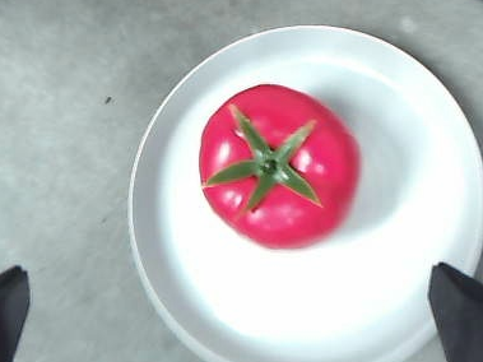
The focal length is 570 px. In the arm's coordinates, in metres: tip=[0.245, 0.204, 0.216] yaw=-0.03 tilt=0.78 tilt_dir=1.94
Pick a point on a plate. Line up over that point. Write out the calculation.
Plate: at (385, 300)
Spot straight below the gripper: (357, 320)
Gap right in the picture ≈ 0.015 m
Gap up in the picture ≈ 0.010 m
Picture right, in the arm's axes = (cos(yaw), sin(yaw)) = (cos(-0.03), sin(-0.03)) = (1.000, -0.030)
Picture up, in the arm's axes = (-sin(yaw), cos(yaw)) = (0.030, 1.000)
Move = gap right * picture right + gap up * picture up = 0.015 * (1.000, -0.030) + 0.010 * (0.030, 1.000) = (0.015, 0.010) m
New position = tip + move = (0.245, 0.204) + (0.015, 0.010) = (0.260, 0.214) m
Distance to move = sqrt(0.015^2 + 0.010^2) = 0.018 m
Lined up to begin with (within 0.02 m)? 0.018 < 0.02, so yes
